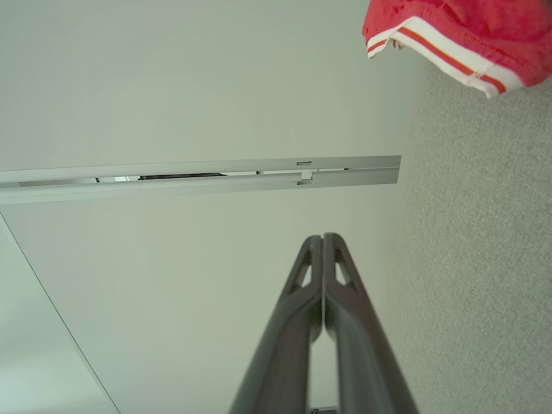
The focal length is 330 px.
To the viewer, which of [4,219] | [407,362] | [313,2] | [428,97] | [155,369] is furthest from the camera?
[155,369]

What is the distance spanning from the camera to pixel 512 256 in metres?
0.178

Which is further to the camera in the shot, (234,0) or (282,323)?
(234,0)

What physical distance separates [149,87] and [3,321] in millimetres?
945

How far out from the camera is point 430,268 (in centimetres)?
29.7

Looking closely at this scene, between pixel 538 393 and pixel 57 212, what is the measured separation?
3.315ft

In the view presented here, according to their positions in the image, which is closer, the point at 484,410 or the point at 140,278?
the point at 484,410

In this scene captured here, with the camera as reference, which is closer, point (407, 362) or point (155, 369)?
point (407, 362)

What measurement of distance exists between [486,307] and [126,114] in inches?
30.12

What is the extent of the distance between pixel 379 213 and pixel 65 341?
1109 millimetres

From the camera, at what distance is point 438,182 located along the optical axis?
27.5 cm

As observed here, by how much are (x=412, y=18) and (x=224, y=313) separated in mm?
997

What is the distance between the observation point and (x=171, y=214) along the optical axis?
0.871 m

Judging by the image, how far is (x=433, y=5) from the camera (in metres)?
0.166

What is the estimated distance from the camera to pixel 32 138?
790 millimetres

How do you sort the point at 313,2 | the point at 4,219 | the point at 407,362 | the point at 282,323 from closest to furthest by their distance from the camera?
the point at 282,323, the point at 407,362, the point at 313,2, the point at 4,219

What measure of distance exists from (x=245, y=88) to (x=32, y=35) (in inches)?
16.64

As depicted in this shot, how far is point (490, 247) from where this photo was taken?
0.655ft

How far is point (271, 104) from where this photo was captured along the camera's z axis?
2.350 ft

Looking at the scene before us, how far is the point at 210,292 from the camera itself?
1001mm

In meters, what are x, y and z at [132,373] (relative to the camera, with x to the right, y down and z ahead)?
(-0.523, 0.614, 1.225)

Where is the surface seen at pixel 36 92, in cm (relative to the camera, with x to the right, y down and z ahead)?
(-50.2, -24.1, 73.7)

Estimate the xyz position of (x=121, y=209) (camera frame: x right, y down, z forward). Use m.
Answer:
(-0.388, 0.010, 0.870)
